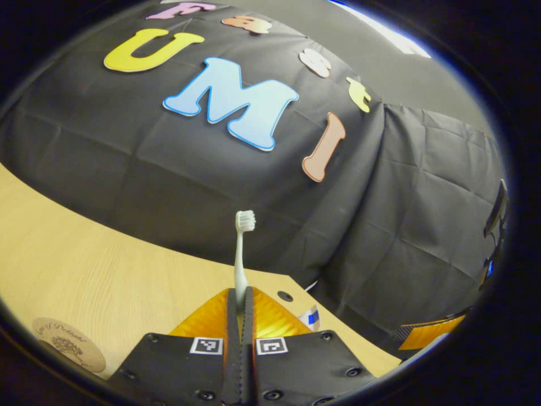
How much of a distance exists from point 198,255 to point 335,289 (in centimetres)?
70.5

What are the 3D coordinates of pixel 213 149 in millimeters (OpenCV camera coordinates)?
(-178, -198, 533)

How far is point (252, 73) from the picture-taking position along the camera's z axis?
1.714 feet

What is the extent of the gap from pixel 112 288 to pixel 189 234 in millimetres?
382

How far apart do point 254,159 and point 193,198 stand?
25.7 centimetres

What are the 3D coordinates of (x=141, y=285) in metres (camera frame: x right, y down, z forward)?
(-0.231, 0.175, 0.237)

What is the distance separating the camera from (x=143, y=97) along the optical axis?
1.199 feet

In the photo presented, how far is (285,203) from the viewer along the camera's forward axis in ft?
2.325

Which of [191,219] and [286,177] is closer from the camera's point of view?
[191,219]

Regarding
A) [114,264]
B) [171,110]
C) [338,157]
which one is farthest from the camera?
[338,157]

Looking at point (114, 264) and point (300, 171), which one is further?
point (300, 171)

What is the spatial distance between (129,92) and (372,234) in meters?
1.215

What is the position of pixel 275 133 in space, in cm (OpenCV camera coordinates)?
(2.7, -28.6, 61.8)

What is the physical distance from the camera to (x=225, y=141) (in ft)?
1.793

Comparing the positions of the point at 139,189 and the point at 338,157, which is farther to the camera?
the point at 338,157

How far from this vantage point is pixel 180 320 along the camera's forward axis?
0.213 m

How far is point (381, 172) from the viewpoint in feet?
2.917

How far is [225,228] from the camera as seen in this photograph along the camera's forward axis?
24.33 inches

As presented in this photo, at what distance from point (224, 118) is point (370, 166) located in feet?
2.721

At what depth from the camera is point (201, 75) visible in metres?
0.439

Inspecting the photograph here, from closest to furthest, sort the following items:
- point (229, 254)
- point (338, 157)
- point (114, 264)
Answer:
1. point (114, 264)
2. point (229, 254)
3. point (338, 157)

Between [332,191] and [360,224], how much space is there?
0.265 metres

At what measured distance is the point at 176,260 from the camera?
1.313ft
